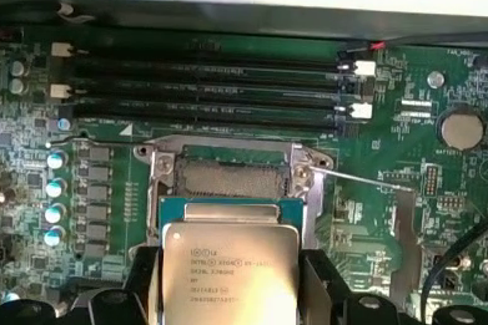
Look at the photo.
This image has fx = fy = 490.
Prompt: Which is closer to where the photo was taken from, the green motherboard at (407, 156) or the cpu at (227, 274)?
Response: cpu

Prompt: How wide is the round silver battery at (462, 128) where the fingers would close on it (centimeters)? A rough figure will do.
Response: 2

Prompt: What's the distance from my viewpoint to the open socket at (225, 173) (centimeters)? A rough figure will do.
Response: 26

